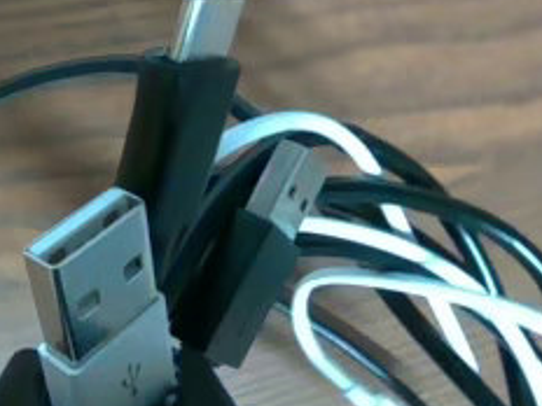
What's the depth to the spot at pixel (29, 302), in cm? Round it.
23
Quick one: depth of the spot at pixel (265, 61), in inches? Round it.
10
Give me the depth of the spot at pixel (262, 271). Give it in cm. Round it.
11
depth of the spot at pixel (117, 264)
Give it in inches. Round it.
3
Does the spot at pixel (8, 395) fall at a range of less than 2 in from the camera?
No.
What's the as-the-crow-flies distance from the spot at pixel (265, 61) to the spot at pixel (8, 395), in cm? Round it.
20
